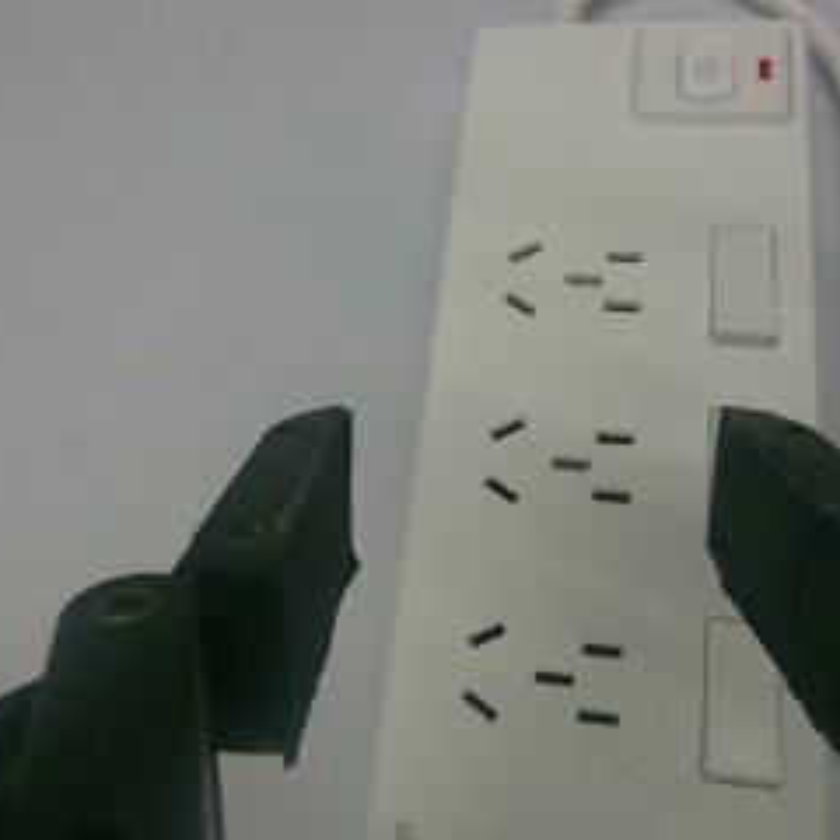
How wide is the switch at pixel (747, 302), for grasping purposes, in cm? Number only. 1.3
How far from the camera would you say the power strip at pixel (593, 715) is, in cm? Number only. 14.6
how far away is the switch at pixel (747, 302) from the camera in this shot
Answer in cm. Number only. 16.7
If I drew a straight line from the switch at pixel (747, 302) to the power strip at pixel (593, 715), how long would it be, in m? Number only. 0.093
